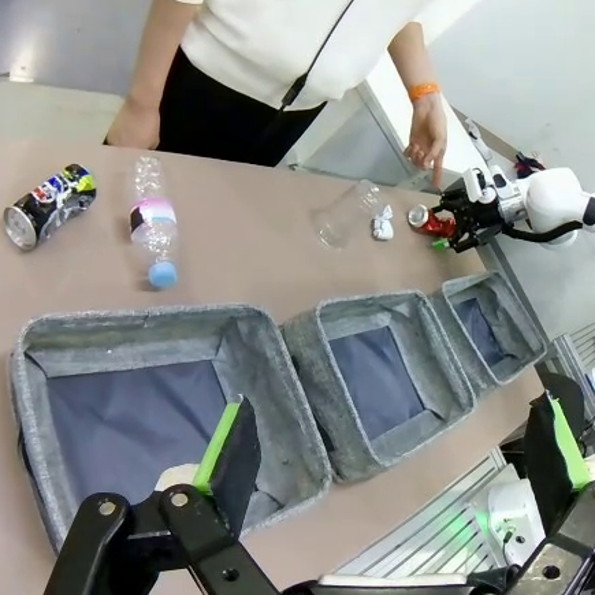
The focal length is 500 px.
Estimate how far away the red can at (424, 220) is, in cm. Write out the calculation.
True span ≈ 11.6 cm
Opposite edges: (408, 213), (454, 233)
Span in the image = √((454 - 408)² + (233 - 213)²) = 50 px
Distance = focal length × true span / span in the image = 500 × 11.6 / 50 = 116.0 cm
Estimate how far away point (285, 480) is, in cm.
52.1
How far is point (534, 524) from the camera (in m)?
0.934
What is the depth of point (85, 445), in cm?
39.6
